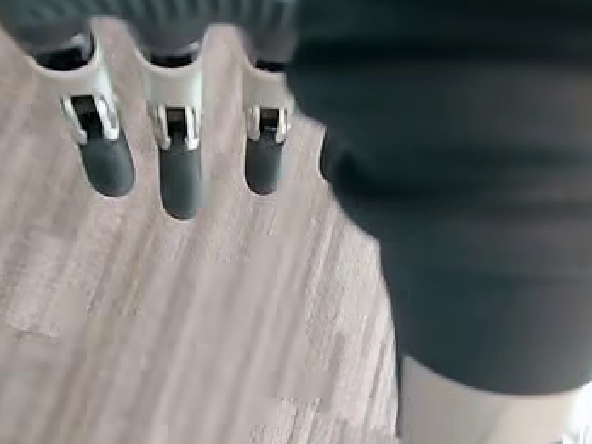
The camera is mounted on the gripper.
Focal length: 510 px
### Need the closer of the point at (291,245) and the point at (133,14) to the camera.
The closer one is the point at (133,14).

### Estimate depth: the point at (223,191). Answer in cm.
77.9 cm, roughly.

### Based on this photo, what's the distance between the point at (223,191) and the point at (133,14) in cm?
Straight line: 70.2 cm.

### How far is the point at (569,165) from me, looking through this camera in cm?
Roughly 6.0 cm from the viewpoint.

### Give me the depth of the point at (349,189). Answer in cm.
Around 7.2 cm.

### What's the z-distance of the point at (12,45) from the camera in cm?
59.8 cm.

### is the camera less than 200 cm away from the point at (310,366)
Yes.

